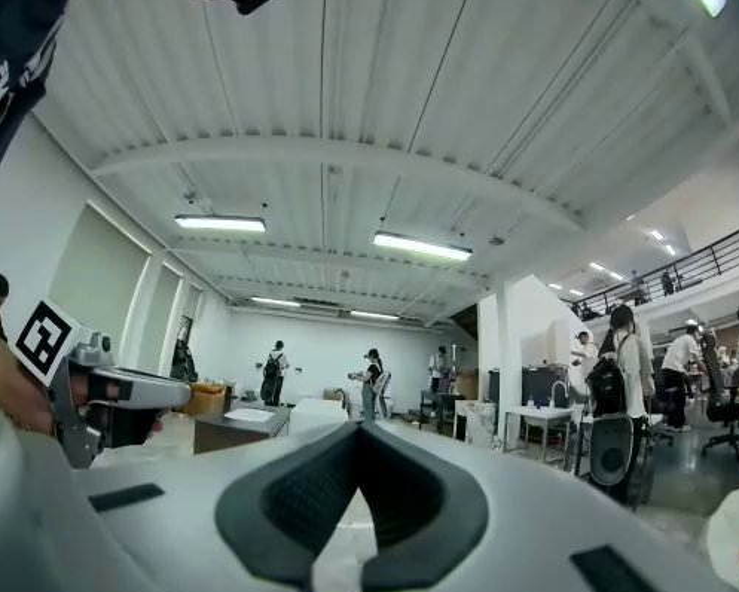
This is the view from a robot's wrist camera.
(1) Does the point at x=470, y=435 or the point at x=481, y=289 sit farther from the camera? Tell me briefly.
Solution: Farther: the point at x=481, y=289
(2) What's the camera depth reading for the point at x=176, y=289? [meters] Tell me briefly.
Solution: Depth: 3.85 metres.
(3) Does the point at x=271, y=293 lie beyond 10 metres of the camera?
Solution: No
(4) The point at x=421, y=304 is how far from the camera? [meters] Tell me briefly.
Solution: 5.15 metres from the camera.
